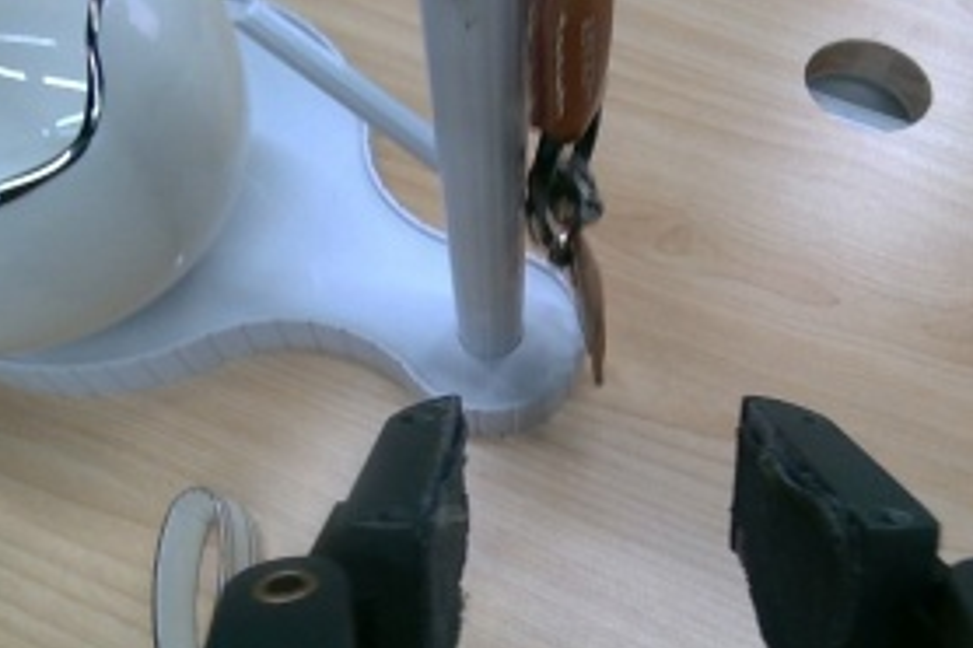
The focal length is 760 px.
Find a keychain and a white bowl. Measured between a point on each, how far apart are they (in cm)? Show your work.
Keychain: at (582, 71), depth: about 13.4 cm
White bowl: at (26, 134), depth: about 22.6 cm
Offset in the image plane: about 16.3 cm
Depth offset = 22.6 - 13.4 = 9.2 cm
Total distance = sqrt(offset in the image plane^2 + depth offset^2) = sqrt(16.3^2 + 9.2^2) = 18.7 cm
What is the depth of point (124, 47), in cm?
16.1
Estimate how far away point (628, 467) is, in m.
0.228
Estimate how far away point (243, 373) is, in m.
0.237
